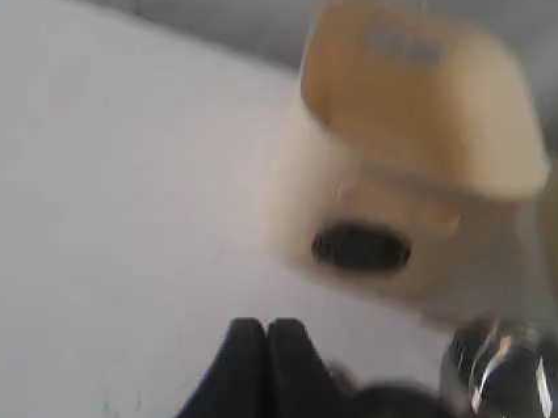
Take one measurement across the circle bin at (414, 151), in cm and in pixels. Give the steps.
Real size ~ 16.0 cm
Edge pixels: (290, 119), (535, 192)
Size in pixels = sqrt((535 - 290)**2 + (192 - 119)**2) = 256 px
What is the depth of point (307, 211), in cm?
44.3
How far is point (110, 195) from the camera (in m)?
0.512
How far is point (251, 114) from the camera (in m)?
0.639
